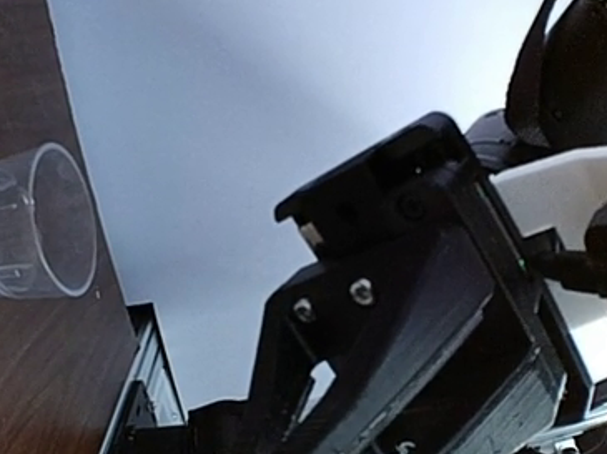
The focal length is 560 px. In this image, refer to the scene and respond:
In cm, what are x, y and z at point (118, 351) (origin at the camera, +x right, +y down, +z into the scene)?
(-19.4, 13.3, 56.0)

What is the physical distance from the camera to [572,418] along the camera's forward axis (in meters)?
0.149

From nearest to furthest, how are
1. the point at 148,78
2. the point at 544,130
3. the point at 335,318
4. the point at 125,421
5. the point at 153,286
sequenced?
1. the point at 335,318
2. the point at 544,130
3. the point at 125,421
4. the point at 148,78
5. the point at 153,286

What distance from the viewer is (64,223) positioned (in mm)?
314

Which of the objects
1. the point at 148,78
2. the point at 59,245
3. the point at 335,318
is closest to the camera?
the point at 335,318

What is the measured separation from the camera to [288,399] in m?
0.133

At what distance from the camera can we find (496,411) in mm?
120

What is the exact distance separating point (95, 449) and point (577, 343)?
1.426 ft

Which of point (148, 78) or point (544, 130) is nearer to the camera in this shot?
point (544, 130)

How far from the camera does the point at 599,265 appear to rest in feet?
0.350

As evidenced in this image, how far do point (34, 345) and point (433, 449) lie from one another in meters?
0.355

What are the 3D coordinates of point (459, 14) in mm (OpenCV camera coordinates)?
(181, -239, 591)

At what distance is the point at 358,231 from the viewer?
151 mm

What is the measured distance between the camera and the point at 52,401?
390 mm

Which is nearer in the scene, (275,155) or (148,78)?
(148,78)

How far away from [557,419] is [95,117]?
57.0cm

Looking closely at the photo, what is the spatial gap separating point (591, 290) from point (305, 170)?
523 millimetres

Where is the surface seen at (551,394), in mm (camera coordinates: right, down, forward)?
(64, 43, 130)

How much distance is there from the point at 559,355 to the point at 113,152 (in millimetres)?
558

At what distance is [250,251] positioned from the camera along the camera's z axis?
66.8 cm

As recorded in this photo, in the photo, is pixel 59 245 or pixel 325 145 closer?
pixel 59 245

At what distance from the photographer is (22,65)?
1.404 feet

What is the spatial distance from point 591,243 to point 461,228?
0.030 metres
